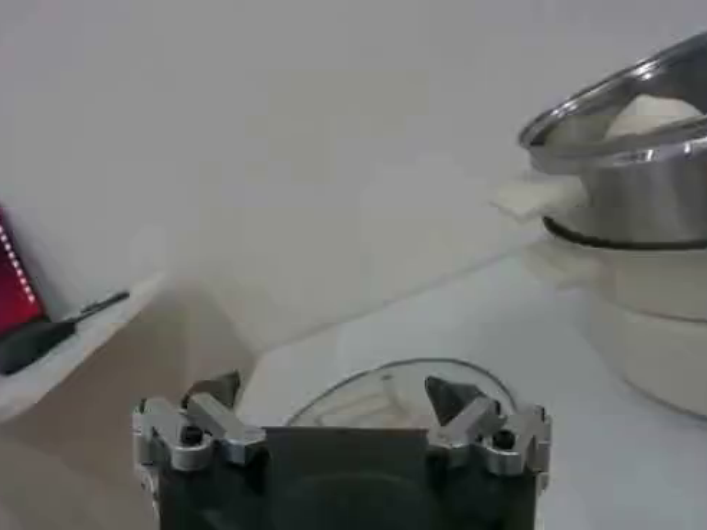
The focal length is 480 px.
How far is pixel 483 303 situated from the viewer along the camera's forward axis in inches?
25.48

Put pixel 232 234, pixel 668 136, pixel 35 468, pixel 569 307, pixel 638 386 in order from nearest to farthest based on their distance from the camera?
1. pixel 668 136
2. pixel 638 386
3. pixel 569 307
4. pixel 232 234
5. pixel 35 468

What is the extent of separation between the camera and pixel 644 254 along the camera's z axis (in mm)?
298

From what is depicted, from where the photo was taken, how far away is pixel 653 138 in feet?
0.90

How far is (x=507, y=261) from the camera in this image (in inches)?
28.56

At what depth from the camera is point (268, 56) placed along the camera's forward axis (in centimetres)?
69.4

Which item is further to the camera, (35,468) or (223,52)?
(35,468)

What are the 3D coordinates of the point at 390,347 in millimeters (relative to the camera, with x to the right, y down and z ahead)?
(49, 111, 642)

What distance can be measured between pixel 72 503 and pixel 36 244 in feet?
1.91

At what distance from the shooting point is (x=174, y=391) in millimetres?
867

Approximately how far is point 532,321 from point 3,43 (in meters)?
0.90

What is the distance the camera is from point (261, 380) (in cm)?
72.4

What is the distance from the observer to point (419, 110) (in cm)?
69.1

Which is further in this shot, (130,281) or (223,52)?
(130,281)

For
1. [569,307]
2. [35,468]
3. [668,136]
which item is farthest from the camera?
[35,468]

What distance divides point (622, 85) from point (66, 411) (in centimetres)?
105.2

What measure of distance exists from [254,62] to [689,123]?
58.7cm

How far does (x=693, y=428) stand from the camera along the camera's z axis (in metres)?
0.35

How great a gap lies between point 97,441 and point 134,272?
1.274ft

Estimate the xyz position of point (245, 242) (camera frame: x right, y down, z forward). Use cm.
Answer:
(-18.0, -3.7, 77.5)

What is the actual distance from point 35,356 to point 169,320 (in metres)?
0.27

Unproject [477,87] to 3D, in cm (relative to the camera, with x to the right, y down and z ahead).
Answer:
(17.0, -24.6, 67.5)

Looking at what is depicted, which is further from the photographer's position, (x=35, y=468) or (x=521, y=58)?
(x=35, y=468)
